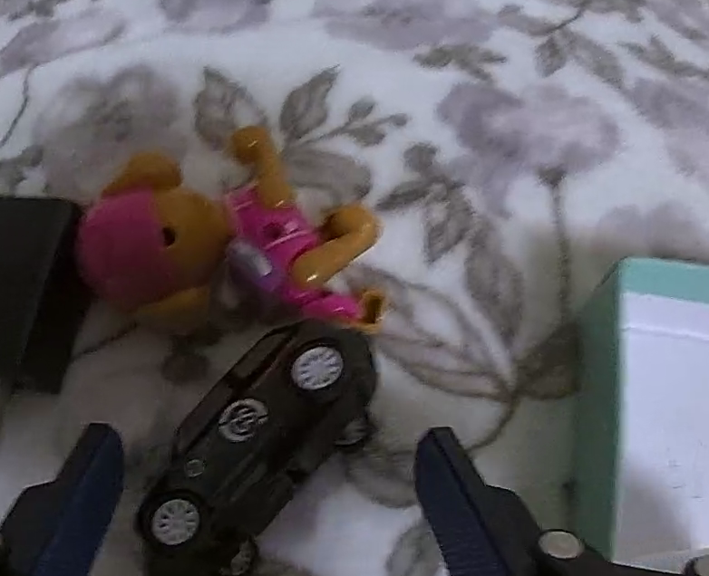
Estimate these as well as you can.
| the spot at (455, 499) range from camera | 9.4 cm |
| the spot at (305, 390) camera distance | 11.6 cm |
| estimated depth of the spot at (550, 395) | 15.0 cm |
| depth at the spot at (701, 235) | 17.6 cm |
| d(the spot at (550, 395), the spot at (527, 232)) | 5.3 cm |
| distance between the spot at (267, 280) and the spot at (305, 390) | 3.2 cm |
